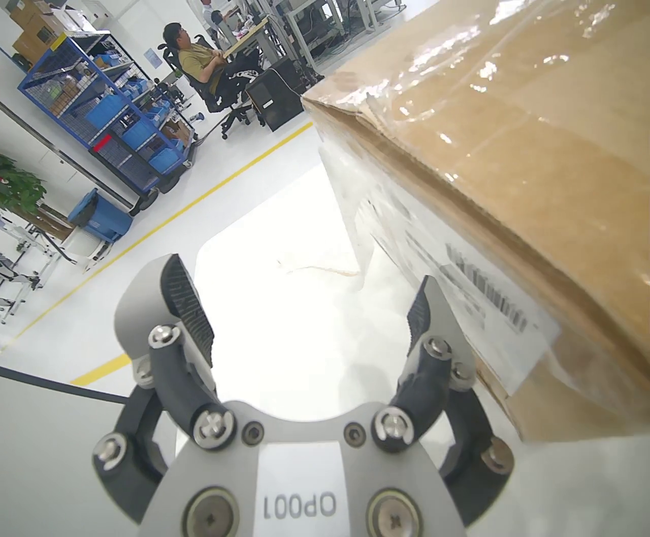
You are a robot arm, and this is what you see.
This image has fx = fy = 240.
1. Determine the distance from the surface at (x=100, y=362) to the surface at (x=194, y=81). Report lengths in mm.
3019
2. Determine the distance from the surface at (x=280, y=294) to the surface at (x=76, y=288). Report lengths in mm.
3641
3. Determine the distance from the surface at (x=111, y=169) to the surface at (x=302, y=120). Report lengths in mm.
2488
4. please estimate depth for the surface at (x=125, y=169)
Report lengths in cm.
305.4
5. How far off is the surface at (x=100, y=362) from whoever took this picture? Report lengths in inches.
62.6
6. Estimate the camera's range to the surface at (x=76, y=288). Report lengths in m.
2.729
